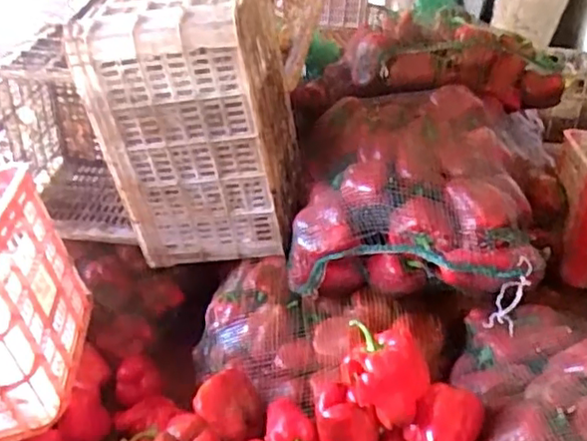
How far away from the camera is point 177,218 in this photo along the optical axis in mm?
1254

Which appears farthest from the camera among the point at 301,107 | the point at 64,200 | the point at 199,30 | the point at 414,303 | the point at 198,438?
the point at 301,107

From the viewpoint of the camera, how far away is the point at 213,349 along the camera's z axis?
3.816ft

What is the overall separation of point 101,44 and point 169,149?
214 millimetres

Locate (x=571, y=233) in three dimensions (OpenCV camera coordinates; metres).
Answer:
(0.698, 0.034, 1.569)

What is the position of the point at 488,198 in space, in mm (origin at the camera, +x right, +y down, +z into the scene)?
(337, -39, 1080)

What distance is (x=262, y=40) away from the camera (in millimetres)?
1162

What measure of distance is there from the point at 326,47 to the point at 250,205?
1.148m

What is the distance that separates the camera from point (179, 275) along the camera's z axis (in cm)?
135.0

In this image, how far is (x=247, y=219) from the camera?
1228 millimetres

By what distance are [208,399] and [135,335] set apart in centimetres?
39.5

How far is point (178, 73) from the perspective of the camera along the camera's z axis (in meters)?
1.049

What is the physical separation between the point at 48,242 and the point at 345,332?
0.526 metres

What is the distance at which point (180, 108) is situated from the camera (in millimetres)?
1096

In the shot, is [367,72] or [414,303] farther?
[367,72]

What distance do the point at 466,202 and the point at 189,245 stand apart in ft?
1.864

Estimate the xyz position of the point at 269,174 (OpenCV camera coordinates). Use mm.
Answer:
(-44, -86, 1161)

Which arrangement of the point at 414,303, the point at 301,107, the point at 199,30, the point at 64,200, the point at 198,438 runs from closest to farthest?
the point at 198,438 → the point at 199,30 → the point at 414,303 → the point at 64,200 → the point at 301,107

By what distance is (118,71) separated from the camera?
1.053m

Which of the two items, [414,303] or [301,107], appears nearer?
[414,303]

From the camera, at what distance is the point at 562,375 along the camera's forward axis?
920mm

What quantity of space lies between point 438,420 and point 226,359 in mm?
417

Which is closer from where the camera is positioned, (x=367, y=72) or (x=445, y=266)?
(x=445, y=266)
